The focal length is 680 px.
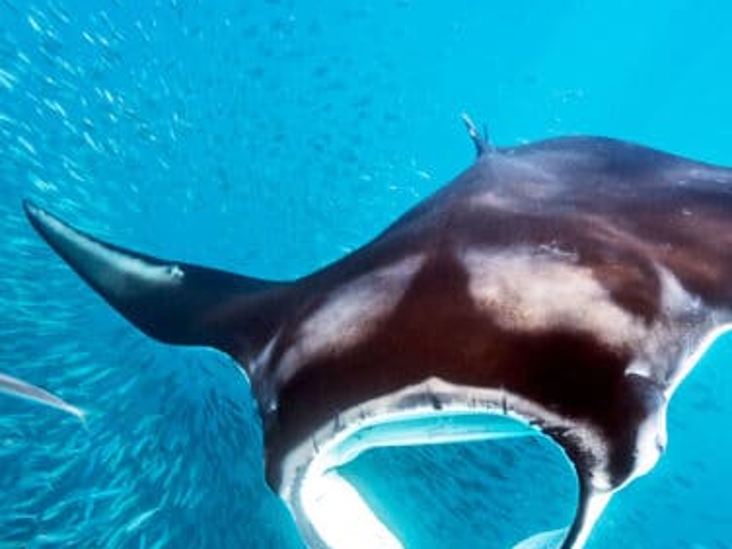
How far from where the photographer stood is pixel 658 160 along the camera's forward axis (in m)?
2.70

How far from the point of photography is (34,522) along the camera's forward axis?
6806 mm

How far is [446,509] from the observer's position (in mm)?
8705

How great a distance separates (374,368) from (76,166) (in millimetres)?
11793

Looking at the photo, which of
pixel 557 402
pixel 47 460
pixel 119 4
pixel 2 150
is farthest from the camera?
pixel 119 4

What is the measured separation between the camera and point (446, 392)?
1151 mm

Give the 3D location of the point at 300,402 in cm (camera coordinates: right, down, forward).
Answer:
(-12, 25, 131)

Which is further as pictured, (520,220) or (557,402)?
(520,220)

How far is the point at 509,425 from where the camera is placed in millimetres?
1371

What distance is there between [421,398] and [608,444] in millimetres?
333

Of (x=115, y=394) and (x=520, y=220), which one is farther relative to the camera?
(x=115, y=394)

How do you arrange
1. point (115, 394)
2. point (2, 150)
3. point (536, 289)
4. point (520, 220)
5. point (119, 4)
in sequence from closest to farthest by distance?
point (536, 289)
point (520, 220)
point (115, 394)
point (2, 150)
point (119, 4)

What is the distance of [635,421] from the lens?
1124 millimetres

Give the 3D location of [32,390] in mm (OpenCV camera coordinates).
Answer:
(-1916, 698, 4229)

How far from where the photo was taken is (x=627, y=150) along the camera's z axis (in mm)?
2883

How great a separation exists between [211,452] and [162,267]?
21.0 ft

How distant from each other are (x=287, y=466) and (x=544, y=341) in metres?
0.56

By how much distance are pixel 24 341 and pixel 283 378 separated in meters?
8.12

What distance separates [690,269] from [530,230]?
0.39m

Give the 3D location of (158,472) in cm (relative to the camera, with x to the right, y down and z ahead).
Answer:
(-230, 227, 794)

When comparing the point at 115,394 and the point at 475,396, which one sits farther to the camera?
the point at 115,394

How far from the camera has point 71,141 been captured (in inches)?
467

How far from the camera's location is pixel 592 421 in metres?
1.11
